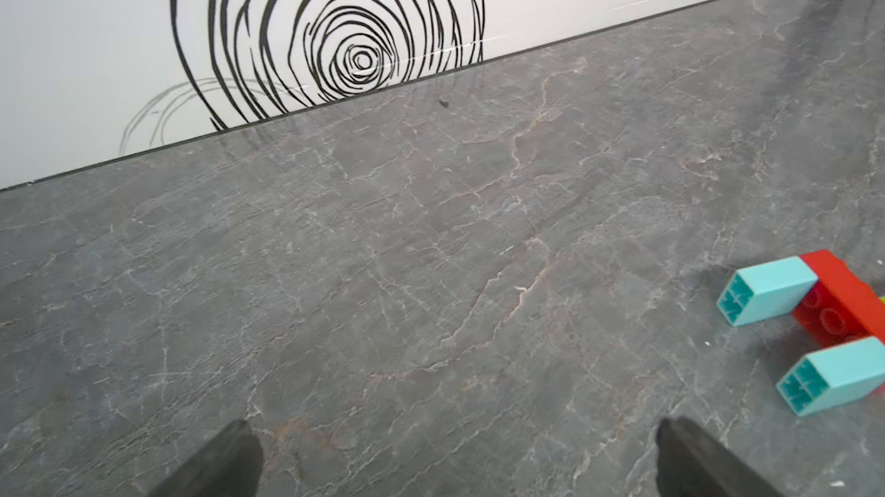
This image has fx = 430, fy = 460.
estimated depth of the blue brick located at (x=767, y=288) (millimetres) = 228
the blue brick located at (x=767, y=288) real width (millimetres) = 31
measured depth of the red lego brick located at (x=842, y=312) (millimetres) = 218
